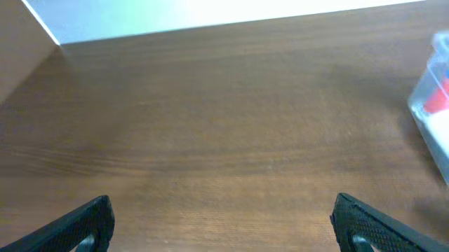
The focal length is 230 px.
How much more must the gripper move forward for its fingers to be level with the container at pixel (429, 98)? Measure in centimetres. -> 19.9 centimetres.
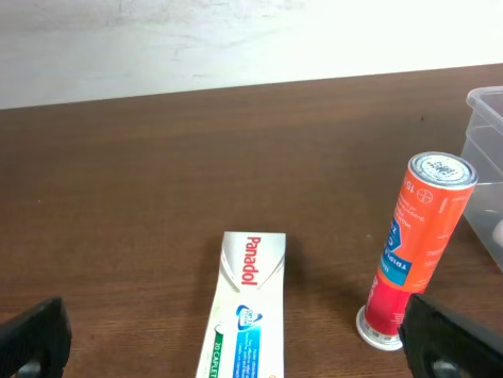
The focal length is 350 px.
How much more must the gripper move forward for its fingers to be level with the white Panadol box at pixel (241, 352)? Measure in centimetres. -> 7.1 centimetres.
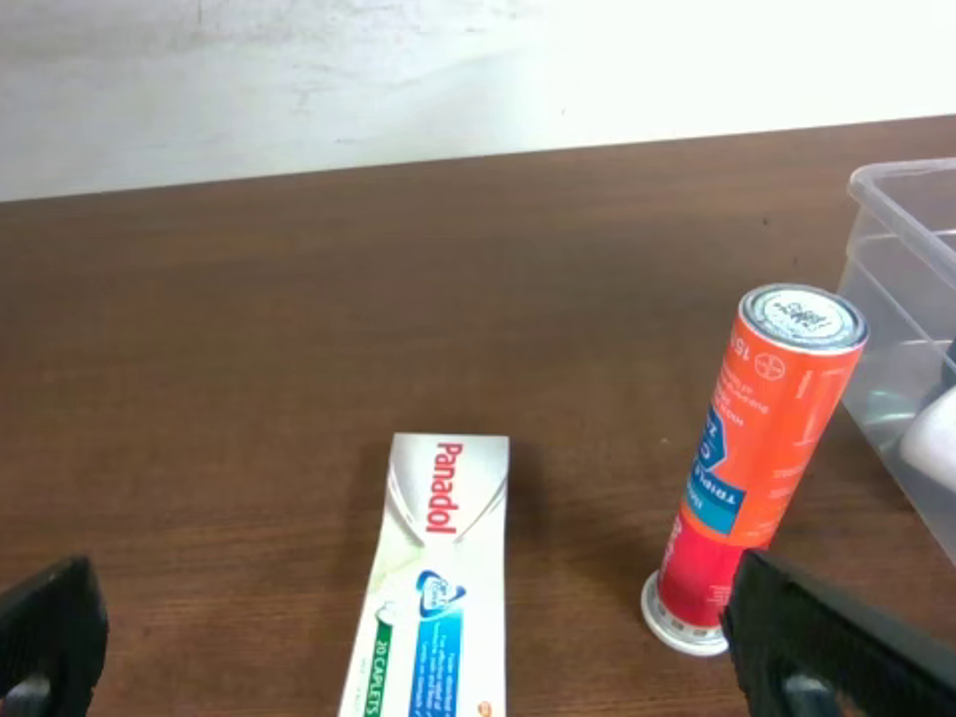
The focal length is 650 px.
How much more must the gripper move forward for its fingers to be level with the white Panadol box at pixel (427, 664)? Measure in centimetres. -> 7.0 centimetres.
